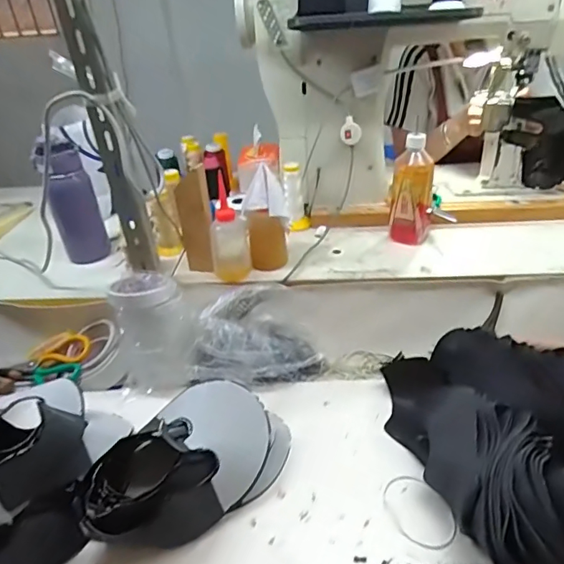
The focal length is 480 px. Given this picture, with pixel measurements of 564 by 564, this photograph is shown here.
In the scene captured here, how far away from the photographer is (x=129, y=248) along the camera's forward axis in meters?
0.731

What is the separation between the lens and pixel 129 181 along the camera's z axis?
0.675m

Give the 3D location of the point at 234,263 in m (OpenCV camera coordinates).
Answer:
(-0.077, -0.029, 0.780)

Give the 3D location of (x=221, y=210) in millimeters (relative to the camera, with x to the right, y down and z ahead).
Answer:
(-94, -111, 760)

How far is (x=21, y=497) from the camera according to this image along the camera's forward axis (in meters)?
0.486

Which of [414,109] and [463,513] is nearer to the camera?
[463,513]

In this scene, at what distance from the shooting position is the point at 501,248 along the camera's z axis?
2.703ft

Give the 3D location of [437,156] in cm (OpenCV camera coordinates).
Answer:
(38.5, -30.8, 119.7)

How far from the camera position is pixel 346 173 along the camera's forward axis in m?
0.939

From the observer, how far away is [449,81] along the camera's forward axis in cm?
119.5

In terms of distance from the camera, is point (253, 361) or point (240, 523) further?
point (253, 361)

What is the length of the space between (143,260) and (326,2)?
496mm

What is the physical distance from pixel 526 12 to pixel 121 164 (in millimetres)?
708

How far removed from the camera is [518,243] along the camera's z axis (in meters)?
0.827

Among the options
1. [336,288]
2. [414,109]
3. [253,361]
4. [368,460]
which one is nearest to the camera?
[368,460]

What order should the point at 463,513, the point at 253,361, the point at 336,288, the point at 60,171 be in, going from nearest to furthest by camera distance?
the point at 463,513 < the point at 253,361 < the point at 336,288 < the point at 60,171

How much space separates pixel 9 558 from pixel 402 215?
0.727 metres

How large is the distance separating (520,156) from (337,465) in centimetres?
73.7

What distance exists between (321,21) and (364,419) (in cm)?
62.4

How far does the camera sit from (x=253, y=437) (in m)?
0.573

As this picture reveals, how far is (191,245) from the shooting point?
0.808 meters

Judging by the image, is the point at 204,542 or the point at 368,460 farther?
the point at 368,460

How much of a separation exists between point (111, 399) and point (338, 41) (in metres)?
0.704
